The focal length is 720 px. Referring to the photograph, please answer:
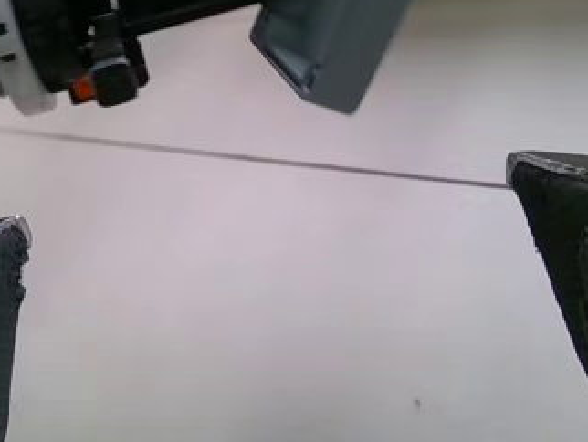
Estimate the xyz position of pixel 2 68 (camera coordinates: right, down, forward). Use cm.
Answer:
(-9.2, -4.8, 21.6)

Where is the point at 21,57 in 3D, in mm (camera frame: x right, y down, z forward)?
(-86, -52, 215)

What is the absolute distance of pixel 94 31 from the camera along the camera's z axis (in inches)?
8.70

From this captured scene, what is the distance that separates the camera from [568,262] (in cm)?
9.1

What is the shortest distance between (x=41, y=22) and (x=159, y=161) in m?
0.17

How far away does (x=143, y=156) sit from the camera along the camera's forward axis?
0.39 m

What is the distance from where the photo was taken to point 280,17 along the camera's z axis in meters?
0.25

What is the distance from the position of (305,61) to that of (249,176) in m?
0.12

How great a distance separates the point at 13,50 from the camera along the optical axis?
0.21m

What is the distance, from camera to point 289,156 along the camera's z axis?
0.35 meters

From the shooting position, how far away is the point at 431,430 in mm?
235

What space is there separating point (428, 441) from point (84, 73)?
159 millimetres

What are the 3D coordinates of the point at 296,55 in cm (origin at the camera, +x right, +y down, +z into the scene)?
(0.1, -5.5, 23.8)

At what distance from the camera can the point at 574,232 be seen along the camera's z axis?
8.9cm

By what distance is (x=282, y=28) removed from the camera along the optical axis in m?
0.25

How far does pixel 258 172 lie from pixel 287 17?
114 millimetres
